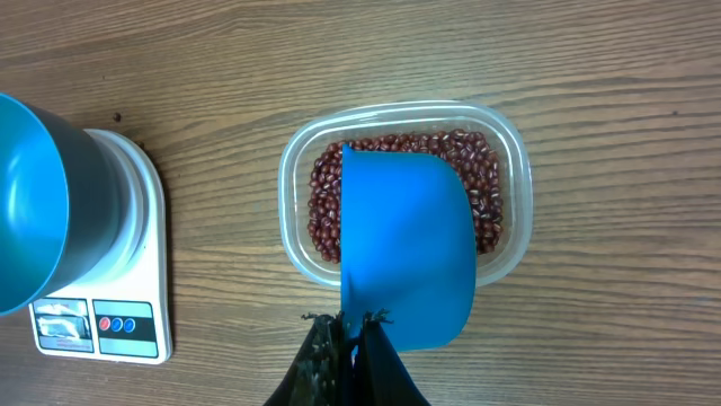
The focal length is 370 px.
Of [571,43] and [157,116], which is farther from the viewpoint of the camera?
[157,116]

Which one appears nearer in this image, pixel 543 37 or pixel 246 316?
pixel 543 37

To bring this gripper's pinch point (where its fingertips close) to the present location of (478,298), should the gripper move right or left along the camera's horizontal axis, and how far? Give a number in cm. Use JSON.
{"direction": "right", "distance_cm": 9.6}

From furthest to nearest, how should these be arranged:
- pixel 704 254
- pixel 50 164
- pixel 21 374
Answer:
pixel 21 374 > pixel 50 164 > pixel 704 254

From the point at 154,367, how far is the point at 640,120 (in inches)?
18.54

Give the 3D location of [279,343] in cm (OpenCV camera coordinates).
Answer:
(-6.9, 12.7, 32.6)

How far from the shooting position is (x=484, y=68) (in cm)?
28.7

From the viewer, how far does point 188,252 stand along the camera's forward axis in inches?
13.63

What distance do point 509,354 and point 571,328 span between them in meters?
0.050

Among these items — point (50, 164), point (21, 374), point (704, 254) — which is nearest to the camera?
point (704, 254)

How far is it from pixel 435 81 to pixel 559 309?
0.661 ft

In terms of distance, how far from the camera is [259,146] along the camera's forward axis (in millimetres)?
329

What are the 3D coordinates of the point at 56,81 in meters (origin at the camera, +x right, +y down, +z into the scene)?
(-0.316, -0.125, 0.381)

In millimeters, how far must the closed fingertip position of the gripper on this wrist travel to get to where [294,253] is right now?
155

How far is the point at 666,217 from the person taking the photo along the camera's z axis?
26.0 centimetres

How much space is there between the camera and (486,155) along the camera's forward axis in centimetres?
24.2

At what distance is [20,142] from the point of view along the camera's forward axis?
1.047 feet

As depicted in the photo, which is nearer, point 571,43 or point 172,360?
point 571,43

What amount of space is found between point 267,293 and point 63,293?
0.207 meters

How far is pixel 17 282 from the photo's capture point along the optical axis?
30.5 cm

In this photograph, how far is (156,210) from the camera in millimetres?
330

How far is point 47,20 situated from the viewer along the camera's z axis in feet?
1.257

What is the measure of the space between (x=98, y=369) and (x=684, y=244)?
530 millimetres

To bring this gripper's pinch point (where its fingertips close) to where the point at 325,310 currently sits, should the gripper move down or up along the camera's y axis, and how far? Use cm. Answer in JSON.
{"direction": "down", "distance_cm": 6.0}

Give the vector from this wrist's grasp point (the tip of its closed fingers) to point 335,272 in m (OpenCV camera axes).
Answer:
(-0.015, 0.013, 0.151)

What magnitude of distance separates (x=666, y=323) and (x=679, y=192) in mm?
94

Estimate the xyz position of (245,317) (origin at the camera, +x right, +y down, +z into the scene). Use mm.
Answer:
(-103, 107, 334)
